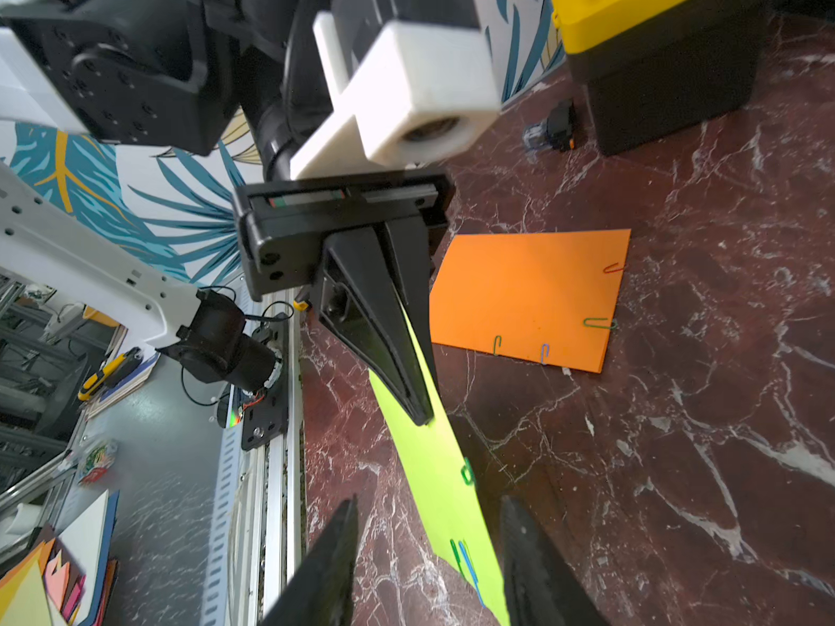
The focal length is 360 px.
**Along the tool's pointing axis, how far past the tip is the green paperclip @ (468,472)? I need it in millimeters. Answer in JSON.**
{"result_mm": 35}

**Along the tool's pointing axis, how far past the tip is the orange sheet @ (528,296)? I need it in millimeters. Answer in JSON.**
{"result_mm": 284}

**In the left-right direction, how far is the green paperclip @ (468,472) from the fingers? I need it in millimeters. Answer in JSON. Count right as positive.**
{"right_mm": 15}

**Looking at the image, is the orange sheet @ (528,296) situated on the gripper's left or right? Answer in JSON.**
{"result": "right"}

